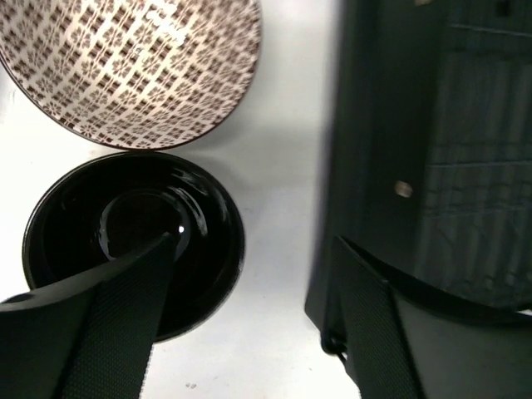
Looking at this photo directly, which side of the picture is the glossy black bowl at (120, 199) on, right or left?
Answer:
left
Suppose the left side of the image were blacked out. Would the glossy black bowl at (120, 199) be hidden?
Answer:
yes
